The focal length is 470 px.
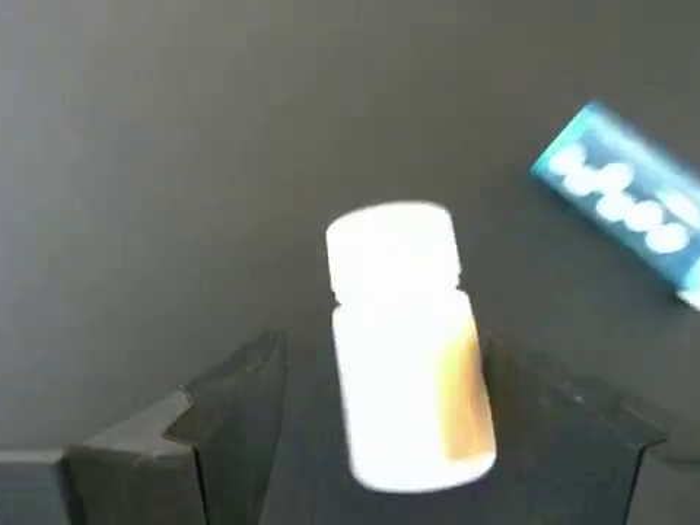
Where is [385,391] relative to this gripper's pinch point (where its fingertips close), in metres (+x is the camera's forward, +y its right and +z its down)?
(-0.008, -0.001, 0.008)

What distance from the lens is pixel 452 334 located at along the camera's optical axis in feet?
0.34

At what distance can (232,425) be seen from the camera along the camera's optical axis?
0.07m

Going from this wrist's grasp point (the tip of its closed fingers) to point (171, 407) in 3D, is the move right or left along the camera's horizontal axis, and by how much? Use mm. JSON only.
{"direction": "left", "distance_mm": 35}

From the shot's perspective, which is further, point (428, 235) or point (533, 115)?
point (533, 115)

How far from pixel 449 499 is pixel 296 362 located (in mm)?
55

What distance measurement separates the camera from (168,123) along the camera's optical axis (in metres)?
0.14

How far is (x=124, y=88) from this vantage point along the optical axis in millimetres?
145

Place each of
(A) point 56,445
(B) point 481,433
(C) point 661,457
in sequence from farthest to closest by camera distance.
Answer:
(A) point 56,445 > (B) point 481,433 > (C) point 661,457

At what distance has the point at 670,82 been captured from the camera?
0.15m

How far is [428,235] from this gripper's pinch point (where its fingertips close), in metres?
0.03

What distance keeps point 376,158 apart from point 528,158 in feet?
0.15

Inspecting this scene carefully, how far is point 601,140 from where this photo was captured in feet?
0.41

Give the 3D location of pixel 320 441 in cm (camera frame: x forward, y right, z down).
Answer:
(12.8, -0.8, 4.9)

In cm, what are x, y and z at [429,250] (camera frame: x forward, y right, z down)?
(11.0, 1.8, -0.3)

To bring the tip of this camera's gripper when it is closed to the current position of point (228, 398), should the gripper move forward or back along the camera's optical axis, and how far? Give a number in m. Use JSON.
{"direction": "back", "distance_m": 0.039}

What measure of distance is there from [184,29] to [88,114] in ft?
0.13

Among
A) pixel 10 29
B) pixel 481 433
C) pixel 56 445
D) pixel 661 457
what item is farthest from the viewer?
pixel 10 29

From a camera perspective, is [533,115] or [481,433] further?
[533,115]

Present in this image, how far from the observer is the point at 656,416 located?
0.215 feet

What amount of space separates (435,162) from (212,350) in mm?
85

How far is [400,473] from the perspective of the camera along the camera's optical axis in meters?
0.10

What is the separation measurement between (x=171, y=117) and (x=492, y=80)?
100 mm

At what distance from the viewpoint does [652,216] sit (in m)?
0.12

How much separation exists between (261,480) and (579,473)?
5.3cm

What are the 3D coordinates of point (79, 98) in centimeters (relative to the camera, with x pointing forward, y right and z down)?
(14.5, -8.4, -5.1)

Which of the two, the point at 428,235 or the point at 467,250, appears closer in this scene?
the point at 428,235
